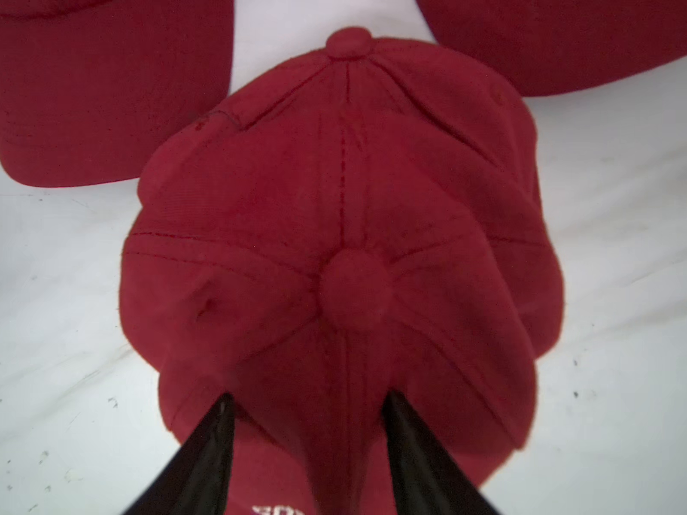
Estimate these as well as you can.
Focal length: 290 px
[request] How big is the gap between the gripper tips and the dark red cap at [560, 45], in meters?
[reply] 0.183 meters
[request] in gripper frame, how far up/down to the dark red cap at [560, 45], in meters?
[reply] 0.106 meters up
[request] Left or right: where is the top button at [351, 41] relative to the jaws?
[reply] right
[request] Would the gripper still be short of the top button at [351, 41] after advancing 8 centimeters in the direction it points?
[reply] no
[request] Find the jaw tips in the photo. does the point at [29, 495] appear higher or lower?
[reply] lower
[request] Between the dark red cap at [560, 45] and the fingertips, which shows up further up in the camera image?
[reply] the dark red cap at [560, 45]
